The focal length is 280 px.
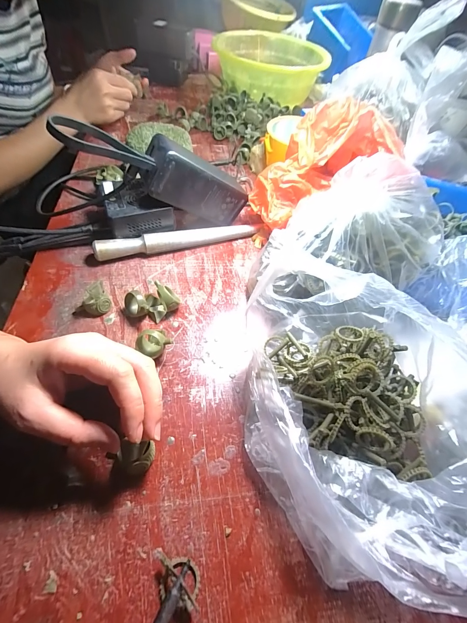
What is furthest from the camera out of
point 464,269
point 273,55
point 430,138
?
point 273,55

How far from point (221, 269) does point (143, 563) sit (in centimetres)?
27.9

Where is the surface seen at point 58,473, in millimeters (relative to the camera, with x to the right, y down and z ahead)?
(-133, 123, 213)

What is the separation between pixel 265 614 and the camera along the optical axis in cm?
17.7

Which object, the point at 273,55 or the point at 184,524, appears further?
the point at 273,55

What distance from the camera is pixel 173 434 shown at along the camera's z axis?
0.769ft

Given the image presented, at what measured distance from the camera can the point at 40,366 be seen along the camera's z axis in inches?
7.42

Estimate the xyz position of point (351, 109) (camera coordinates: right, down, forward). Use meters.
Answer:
(0.140, -0.239, 0.330)

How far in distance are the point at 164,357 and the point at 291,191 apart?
0.248 meters

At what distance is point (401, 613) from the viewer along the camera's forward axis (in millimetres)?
183

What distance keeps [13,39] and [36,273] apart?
471 mm

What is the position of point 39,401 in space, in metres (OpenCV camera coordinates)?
(-0.129, 0.060, 0.186)

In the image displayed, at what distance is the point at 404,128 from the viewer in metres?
0.386

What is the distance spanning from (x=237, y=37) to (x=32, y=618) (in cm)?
105.0

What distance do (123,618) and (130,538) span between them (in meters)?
0.038

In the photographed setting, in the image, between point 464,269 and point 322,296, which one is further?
point 464,269

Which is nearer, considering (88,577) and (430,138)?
(88,577)

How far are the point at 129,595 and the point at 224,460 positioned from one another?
0.097 m

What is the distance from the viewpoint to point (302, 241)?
0.888 ft

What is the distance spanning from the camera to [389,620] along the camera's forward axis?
7.12 inches

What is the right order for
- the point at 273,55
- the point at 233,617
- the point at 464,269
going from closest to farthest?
the point at 233,617 → the point at 464,269 → the point at 273,55

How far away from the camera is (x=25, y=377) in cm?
18.8

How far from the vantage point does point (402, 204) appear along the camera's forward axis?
265 mm
